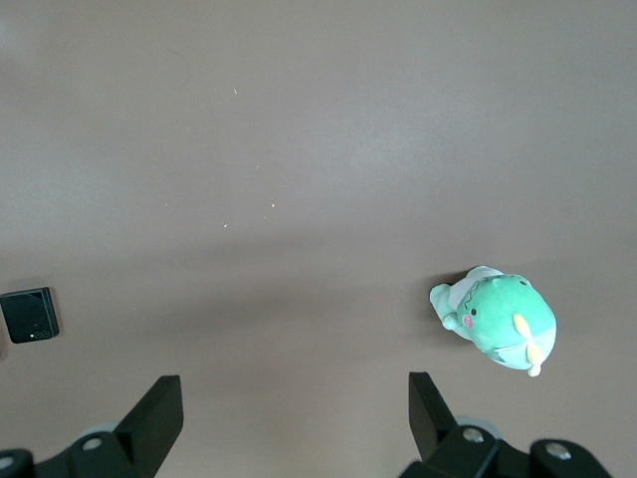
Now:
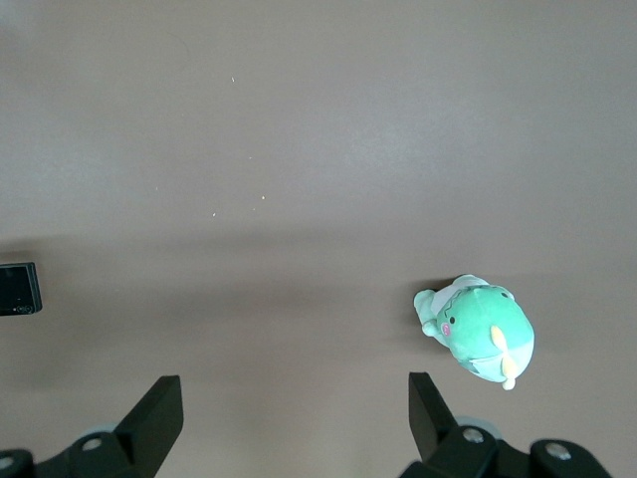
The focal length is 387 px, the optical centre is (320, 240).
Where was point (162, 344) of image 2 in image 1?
[182, 358]
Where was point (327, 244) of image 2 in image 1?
[340, 247]
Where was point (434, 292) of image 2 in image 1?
[449, 286]
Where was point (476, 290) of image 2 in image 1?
[495, 280]
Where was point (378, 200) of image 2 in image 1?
[387, 199]
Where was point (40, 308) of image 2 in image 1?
[57, 332]
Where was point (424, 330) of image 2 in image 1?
[444, 324]
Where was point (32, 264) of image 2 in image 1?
[46, 289]
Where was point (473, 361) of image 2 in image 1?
[498, 351]
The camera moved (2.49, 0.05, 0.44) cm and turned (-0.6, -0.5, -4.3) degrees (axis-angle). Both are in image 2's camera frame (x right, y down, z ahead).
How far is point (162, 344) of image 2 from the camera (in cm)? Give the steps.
Same point in image 1: (182, 358)
Lens distortion: small
Without the rotation = (182, 358) rotated by (0.6, 0.5, 4.3) degrees = (178, 343)
Disparity in x = 178 - 162 = 16 px
Pixels from centre = 178 - 320 = -142 px
Depth = (focal length * move right - pixels from centre * move ahead) / disparity = (387 * 2.49 - (-142) * 0.44) / 16 = (963.63 - (-62.48)) / 16 = 1026.11 / 16 = 64.1 cm
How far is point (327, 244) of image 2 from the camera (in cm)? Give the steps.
Same point in image 1: (340, 247)
Lens distortion: small
Without the rotation = (340, 247) rotated by (0.6, 0.5, 4.3) degrees = (343, 245)
Disparity in x = 343 - 327 = 16 px
Pixels from centre = 343 - 320 = 23 px
Depth = (focal length * move right - pixels from centre * move ahead) / disparity = (387 * 2.49 - 23 * 0.44) / 16 = (963.63 - 10.12) / 16 = 953.51 / 16 = 59.6 cm
